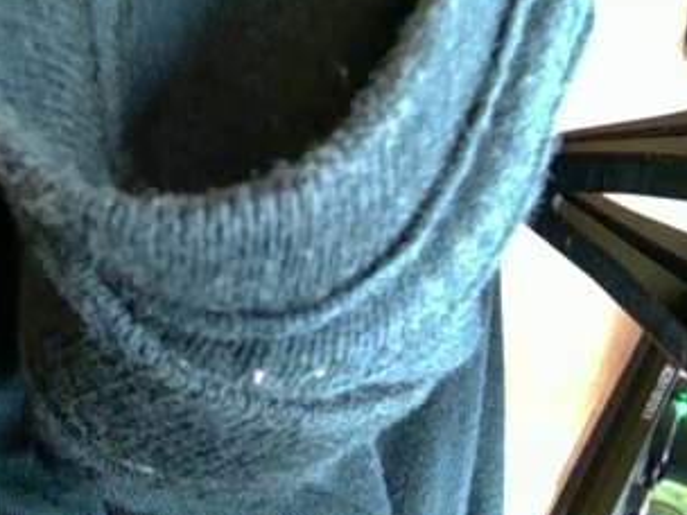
pixel <303, 16> distance from viewpoint: 67 mm.
pixel <66, 430> camera distance: 62 mm.
distance camera to pixel <599, 163>: 180 mm.
proximity winner pixel <21, 468> vs pixel <71, 387>: Pixel <71, 387>.
pixel <683, 177> z distance from camera: 169 mm.
